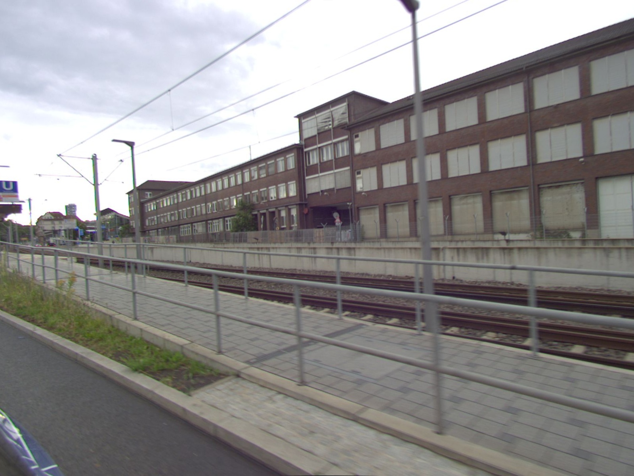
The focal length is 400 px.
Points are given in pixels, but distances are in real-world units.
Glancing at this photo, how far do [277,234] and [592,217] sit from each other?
36.0m

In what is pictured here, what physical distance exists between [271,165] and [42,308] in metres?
54.5

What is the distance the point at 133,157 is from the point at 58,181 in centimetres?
1756

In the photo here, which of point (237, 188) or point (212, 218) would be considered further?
point (212, 218)

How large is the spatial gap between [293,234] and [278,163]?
13576mm

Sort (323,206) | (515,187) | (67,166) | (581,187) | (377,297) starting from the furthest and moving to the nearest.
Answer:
(323,206) > (515,187) > (581,187) > (67,166) > (377,297)

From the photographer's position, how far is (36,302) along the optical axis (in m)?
9.54

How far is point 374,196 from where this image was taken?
45.3 meters

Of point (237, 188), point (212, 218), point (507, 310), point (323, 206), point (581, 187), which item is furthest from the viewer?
point (212, 218)

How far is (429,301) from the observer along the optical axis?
9.97 m

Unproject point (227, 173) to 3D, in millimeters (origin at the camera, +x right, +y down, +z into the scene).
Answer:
(-16002, -11345, 71722)

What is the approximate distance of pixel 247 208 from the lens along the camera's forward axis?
65764mm

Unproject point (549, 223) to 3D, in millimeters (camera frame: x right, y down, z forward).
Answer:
(19201, -1121, 31953)

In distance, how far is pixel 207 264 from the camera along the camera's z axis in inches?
1039

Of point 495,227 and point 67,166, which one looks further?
point 495,227

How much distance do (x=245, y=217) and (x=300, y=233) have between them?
685 inches

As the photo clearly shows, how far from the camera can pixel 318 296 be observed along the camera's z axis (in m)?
11.7

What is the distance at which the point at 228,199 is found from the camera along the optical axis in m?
73.3

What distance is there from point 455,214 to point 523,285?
2789 cm

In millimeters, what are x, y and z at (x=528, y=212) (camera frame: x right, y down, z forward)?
(18139, -2169, 33351)

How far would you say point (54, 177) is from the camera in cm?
2558

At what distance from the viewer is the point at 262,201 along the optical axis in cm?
6412

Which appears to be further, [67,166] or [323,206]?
[323,206]
